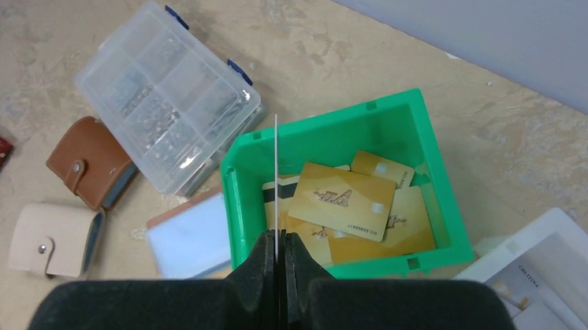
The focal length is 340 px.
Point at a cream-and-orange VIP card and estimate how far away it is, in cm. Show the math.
Location: (342, 198)
Opposite edges: (297, 186), (389, 212)
Apparent size = sqrt((389 - 297)**2 + (212 - 186)**2) = 96 px
True size ~ 8.5 cm
Distance = focal length * true size / apparent size = 340 * 8.5 / 96 = 30.1 cm
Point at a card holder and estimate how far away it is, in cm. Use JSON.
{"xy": [90, 161], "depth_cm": 38.2}
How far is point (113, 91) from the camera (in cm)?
38.1
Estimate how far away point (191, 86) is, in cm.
34.9
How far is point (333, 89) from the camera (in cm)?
34.8
